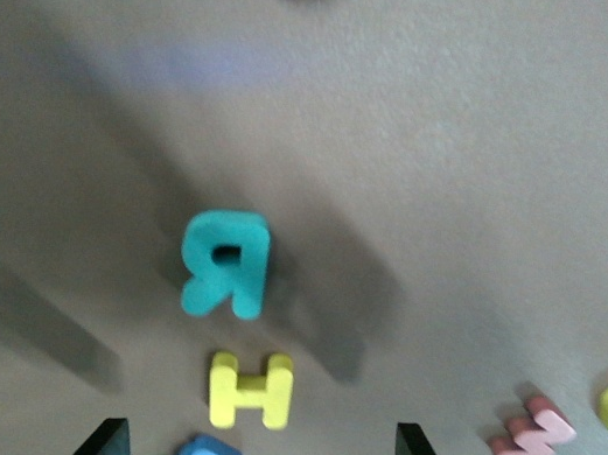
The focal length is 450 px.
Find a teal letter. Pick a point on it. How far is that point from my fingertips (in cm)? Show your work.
Where the fingertips would meet: at (263, 444), depth ≈ 16.4 cm
Teal letter: at (226, 244), depth ≈ 13.4 cm
Forward = object depth − fingertip depth = 13.4 − 16.4 = -3.0 cm
Right of the fingertips ≈ -0.9 cm
Down from the fingertips ≈ -7.1 cm
Total distance = √(forward² + right² + down²) = √((-3.0)² + (-0.9)² + (-7.1)²) = 7.8 cm
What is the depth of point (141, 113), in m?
0.120
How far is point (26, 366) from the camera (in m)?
0.163
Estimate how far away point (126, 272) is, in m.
0.145
